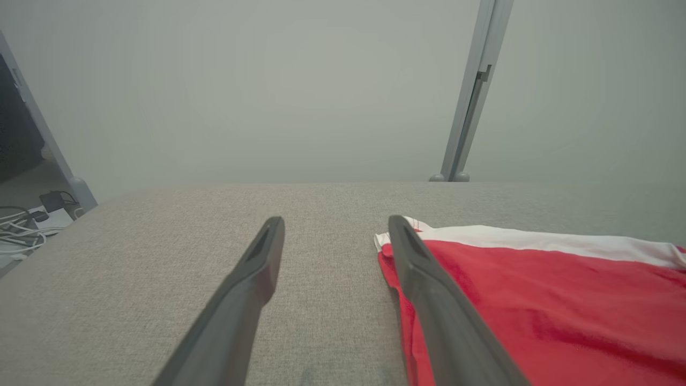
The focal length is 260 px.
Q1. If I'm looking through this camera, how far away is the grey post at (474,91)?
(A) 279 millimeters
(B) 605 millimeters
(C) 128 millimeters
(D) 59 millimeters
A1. B

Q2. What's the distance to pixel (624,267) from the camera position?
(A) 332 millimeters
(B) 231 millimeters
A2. B

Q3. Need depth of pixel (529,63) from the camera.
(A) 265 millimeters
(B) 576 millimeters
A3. B

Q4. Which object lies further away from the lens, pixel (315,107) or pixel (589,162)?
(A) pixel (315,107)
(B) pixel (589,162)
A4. B

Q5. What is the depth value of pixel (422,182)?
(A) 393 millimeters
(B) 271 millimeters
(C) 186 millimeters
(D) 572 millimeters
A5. A

